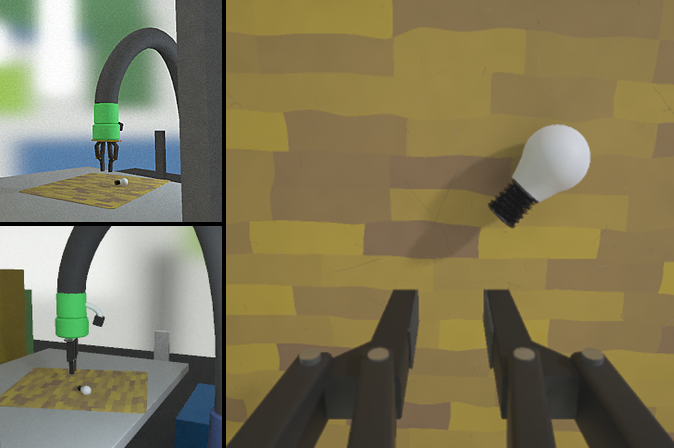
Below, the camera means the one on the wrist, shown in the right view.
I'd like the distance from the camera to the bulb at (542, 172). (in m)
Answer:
0.148
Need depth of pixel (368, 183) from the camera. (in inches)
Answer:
6.8
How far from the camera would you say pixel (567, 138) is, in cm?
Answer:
14.6
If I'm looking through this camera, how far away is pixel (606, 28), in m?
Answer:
0.155
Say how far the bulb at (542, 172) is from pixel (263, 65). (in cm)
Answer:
11.0
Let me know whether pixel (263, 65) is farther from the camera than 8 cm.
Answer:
yep
